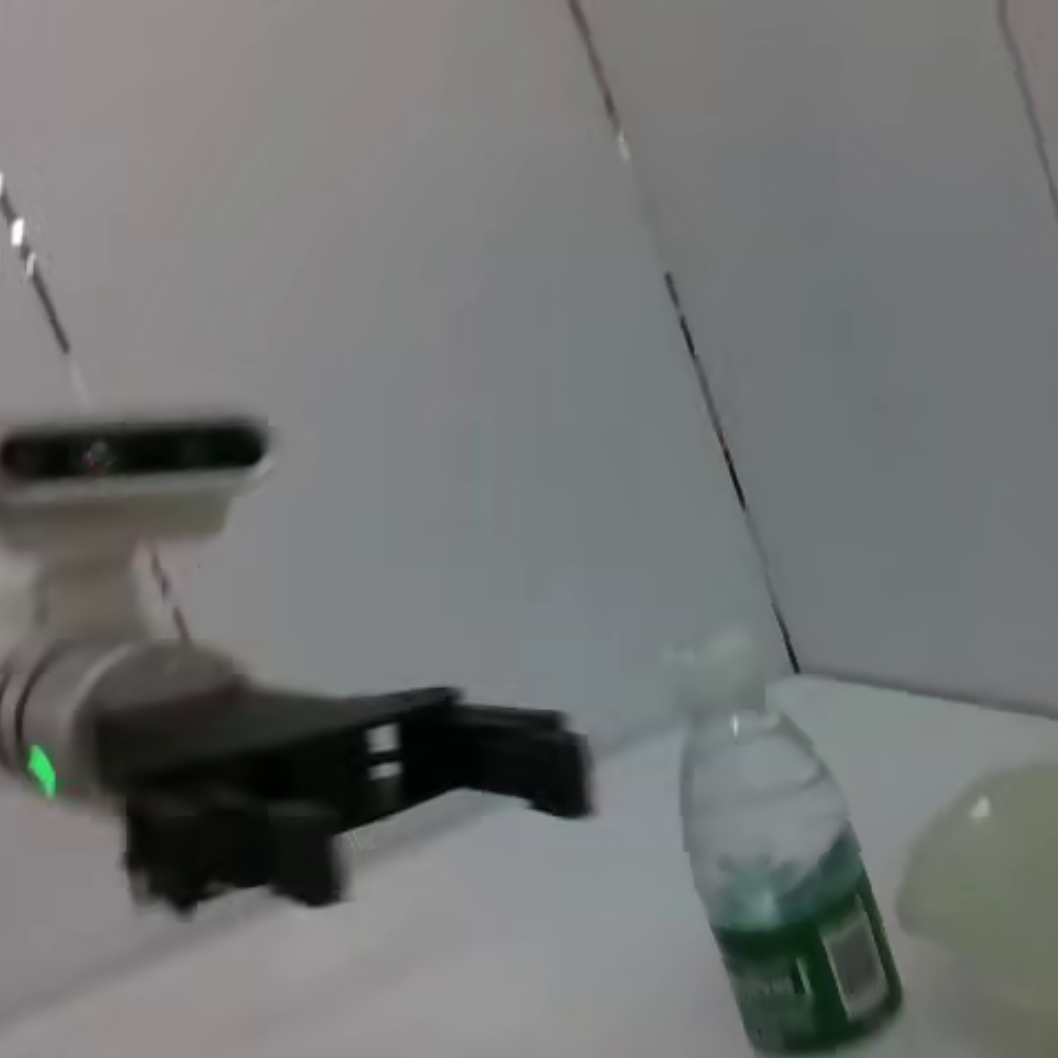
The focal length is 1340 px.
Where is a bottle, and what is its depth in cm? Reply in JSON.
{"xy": [770, 841], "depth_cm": 45.7}
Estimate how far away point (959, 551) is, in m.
0.81
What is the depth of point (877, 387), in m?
0.82
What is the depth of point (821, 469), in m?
0.91
